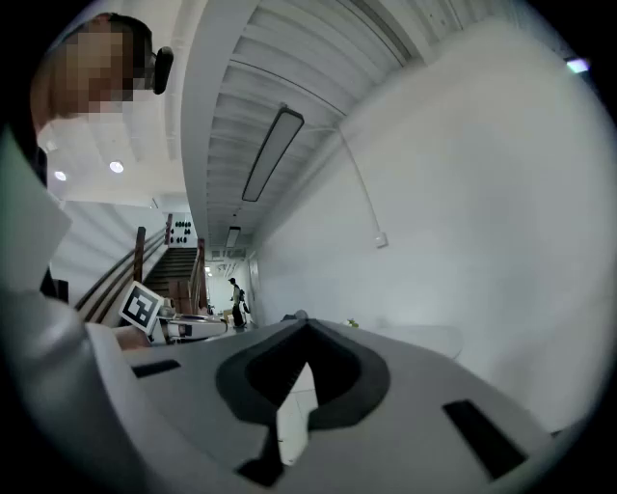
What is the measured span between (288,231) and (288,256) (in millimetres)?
361

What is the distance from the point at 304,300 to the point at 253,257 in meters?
2.528

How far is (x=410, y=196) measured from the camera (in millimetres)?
775

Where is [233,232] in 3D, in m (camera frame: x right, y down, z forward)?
(-1.466, -0.275, 2.597)

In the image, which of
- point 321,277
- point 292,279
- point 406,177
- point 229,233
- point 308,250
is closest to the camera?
point 406,177

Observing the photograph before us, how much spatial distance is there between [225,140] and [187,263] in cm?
407.2

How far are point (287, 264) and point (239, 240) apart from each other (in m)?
2.465

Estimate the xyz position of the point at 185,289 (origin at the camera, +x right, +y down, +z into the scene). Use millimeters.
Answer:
(-919, 322, 855)

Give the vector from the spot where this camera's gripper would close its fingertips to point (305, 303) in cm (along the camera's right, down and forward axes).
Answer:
(-5.4, 65.3, 161.7)

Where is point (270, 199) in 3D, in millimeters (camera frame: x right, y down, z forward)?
(-694, -825, 2427)

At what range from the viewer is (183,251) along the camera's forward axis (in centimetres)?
375.6

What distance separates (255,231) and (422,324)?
3.657 m

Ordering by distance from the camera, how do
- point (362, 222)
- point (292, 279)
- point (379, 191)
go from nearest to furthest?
point (379, 191) < point (362, 222) < point (292, 279)

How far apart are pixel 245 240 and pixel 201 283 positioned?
5.647ft

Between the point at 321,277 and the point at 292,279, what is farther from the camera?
the point at 292,279

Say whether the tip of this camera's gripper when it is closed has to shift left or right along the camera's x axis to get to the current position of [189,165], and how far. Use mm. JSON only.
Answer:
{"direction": "left", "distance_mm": 1345}

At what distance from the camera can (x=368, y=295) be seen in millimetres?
1022

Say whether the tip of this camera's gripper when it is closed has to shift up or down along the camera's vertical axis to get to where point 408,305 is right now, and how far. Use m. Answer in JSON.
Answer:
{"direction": "down", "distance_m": 0.318}

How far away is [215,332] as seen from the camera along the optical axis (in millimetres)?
216

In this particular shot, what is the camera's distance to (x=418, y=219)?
0.740 meters

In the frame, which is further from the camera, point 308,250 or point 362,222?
point 308,250

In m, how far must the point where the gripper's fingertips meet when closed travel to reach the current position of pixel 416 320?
0.986

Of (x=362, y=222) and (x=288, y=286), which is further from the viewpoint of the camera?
(x=288, y=286)

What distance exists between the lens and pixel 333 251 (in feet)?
4.410

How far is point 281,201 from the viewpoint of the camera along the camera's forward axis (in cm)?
231.9

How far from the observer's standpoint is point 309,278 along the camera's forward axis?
5.397ft

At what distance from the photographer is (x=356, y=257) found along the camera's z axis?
1129mm
